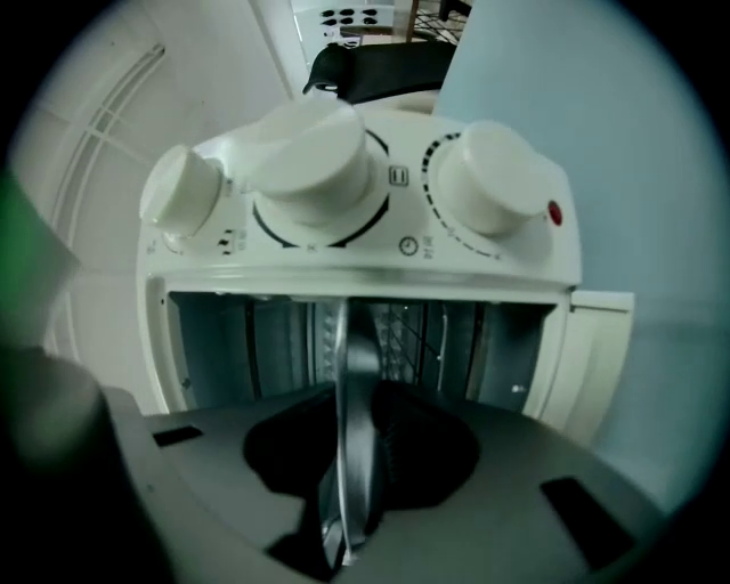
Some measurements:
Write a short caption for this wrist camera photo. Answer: A gripper reaches toward a small white toaster oven with three knobs.
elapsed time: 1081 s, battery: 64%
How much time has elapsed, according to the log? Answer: 1081 s
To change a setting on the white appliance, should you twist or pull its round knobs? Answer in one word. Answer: Twist
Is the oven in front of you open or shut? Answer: The oven is open, with its interior in view.
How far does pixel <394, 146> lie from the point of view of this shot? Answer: Approximately 49 mm.
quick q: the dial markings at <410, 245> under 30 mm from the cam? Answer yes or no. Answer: no
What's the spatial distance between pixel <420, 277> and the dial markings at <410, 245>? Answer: Roughly 12 mm.
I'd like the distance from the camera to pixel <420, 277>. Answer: It's roughly 57 mm from the lens.
